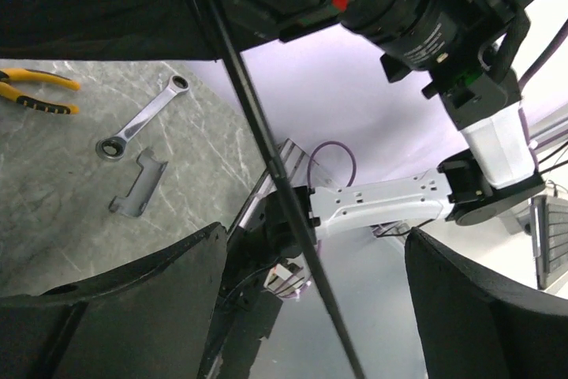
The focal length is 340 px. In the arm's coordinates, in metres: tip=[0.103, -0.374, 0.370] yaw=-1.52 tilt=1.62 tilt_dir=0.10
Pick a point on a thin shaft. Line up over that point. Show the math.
Thin shaft: at (234, 65)
Going straight down, the gripper lands: below the image
Error right in the image ~ -0.060 m
Error up in the image ~ 0.056 m
Image right, in the arm's axes = (cos(yaw), sin(yaw)) = (cos(-1.52), sin(-1.52)) = (0.051, -0.999)
Image up, in the arm's axes = (-sin(yaw), cos(yaw)) = (0.999, 0.051)
Move = error right * image right + error up * image up = -0.060 * (0.051, -0.999) + 0.056 * (0.999, 0.051) = (0.053, 0.063) m
Target = tip + move = (0.103, -0.374) + (0.053, 0.063) = (0.156, -0.311) m
Length of the move = sqrt(0.053**2 + 0.063**2) = 0.082 m
Already lined up (within 0.02 m)? 0.082 >= 0.02, so no
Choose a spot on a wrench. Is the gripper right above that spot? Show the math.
Wrench: at (111, 146)
Going straight down, the gripper lands: below the image
Error right in the image ~ -0.100 m
Error up in the image ~ 0.275 m
Image right, in the arm's axes = (cos(yaw), sin(yaw)) = (cos(-1.52), sin(-1.52)) = (0.051, -0.999)
Image up, in the arm's axes = (-sin(yaw), cos(yaw)) = (0.999, 0.051)
Move = error right * image right + error up * image up = -0.100 * (0.051, -0.999) + 0.275 * (0.999, 0.051) = (0.270, 0.114) m
Target = tip + move = (0.103, -0.374) + (0.270, 0.114) = (0.373, -0.260) m
Length of the move = sqrt(0.270**2 + 0.114**2) = 0.293 m
Lined up (within 0.02 m)? 0.293 >= 0.02, so no
